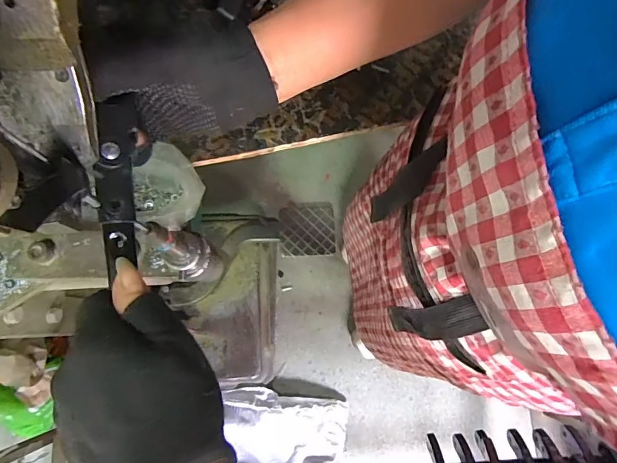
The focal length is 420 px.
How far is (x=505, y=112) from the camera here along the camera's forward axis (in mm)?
177

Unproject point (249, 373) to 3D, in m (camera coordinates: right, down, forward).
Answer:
(-0.156, 0.374, 1.123)

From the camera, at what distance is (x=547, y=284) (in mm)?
159

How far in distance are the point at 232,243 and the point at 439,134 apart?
0.78 m

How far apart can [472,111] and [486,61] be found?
0.86 inches

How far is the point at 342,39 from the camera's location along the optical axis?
11.40 inches

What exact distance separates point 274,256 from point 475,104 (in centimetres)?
107.8

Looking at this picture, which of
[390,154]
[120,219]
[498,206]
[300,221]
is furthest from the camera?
[300,221]

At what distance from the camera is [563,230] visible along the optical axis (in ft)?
0.50

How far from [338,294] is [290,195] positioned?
327mm

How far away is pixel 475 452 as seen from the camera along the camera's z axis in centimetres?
110.6

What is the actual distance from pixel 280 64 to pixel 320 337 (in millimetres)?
1015

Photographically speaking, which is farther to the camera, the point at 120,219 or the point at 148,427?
the point at 120,219

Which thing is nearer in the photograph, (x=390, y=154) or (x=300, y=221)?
(x=390, y=154)

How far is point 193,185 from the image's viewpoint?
480mm

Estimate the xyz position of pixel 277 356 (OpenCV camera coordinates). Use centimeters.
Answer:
(-8.6, 34.8, 118.7)

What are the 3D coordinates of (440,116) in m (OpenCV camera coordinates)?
(0.123, -0.107, 0.395)

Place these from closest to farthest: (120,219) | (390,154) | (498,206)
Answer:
(498,206) < (120,219) < (390,154)

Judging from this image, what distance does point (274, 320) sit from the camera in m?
1.18

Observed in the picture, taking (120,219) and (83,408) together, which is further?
(120,219)

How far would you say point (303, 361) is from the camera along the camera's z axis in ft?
3.90

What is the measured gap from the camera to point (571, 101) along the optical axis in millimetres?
155

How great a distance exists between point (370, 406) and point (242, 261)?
1.755 feet
